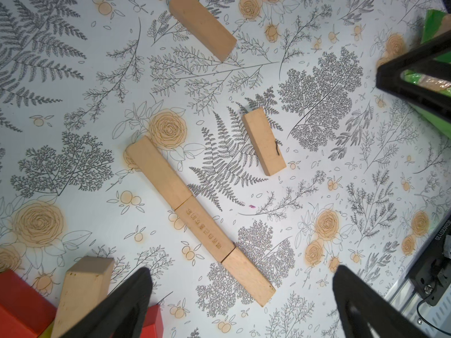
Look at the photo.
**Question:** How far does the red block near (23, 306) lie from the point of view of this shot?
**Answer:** Roughly 0.16 meters from the viewpoint.

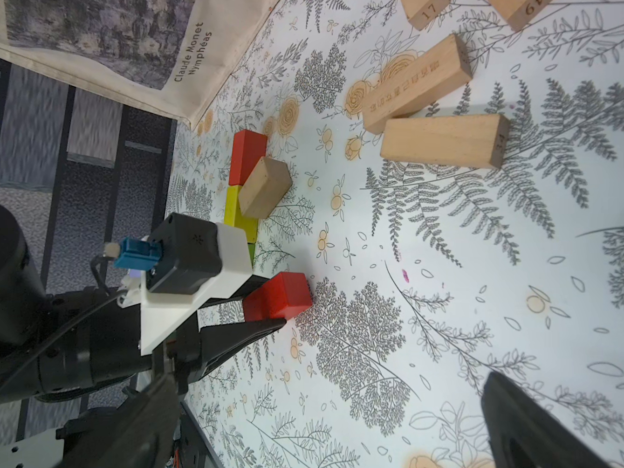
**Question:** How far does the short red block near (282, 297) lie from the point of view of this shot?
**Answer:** Roughly 0.26 meters from the viewpoint.

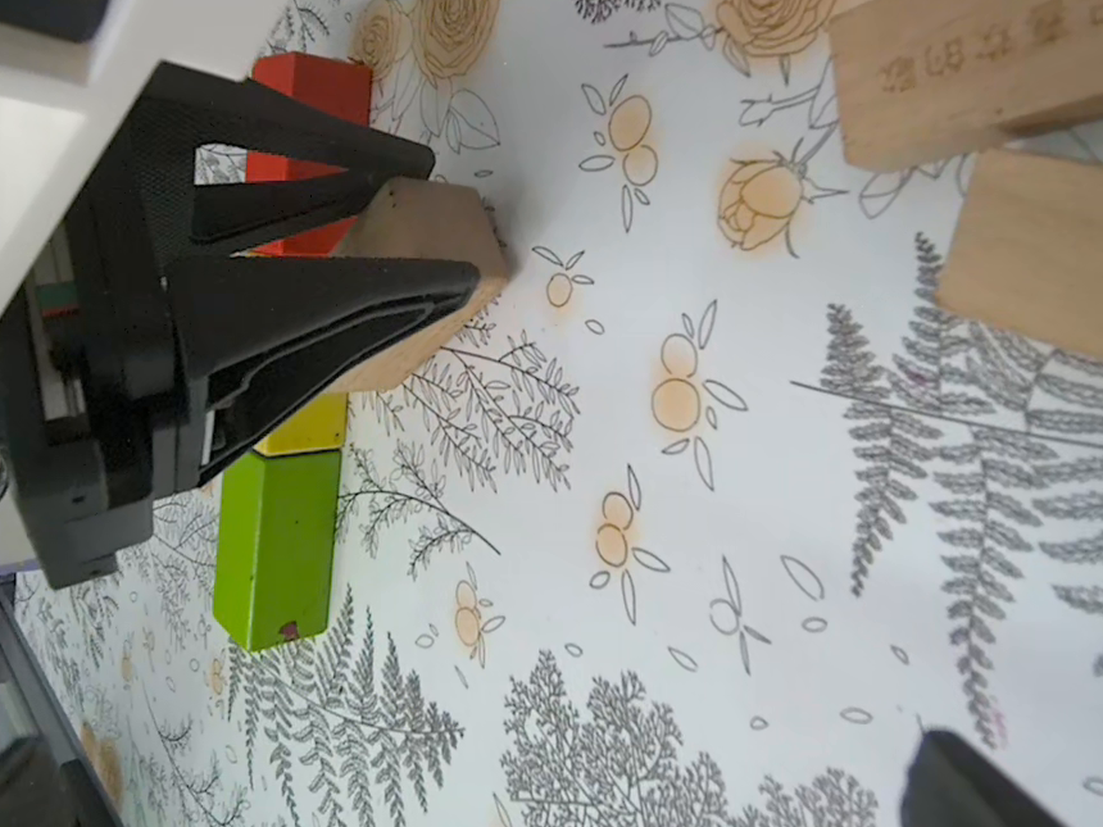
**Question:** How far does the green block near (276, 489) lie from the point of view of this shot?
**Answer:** Roughly 0.28 meters from the viewpoint.

